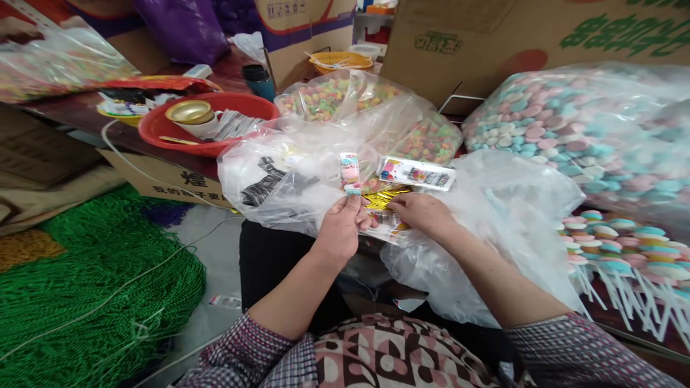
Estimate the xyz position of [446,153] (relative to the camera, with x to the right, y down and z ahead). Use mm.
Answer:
(247, -127, 400)

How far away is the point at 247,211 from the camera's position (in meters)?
0.297

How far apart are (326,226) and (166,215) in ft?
4.092

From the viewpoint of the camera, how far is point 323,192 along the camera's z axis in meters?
0.294

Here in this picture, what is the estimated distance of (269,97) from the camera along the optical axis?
51.8cm

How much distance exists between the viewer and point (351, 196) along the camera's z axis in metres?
0.252

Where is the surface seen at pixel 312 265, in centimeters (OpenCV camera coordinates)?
(-3.8, 11.9, 21.4)

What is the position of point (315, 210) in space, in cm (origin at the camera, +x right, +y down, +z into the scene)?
(-4.7, 3.8, 29.2)

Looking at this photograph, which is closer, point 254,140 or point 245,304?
point 245,304

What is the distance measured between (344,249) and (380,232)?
0.404ft

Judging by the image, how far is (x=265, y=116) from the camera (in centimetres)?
46.6

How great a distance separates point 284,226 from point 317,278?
10.9 centimetres

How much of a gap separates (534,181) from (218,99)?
725 millimetres

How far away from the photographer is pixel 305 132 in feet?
1.183

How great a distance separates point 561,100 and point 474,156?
19.1 centimetres

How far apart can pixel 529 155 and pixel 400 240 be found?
1.212 feet

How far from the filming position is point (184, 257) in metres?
0.852

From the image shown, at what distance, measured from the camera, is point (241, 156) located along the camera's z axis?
0.292 metres

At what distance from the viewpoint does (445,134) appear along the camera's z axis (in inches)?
16.70
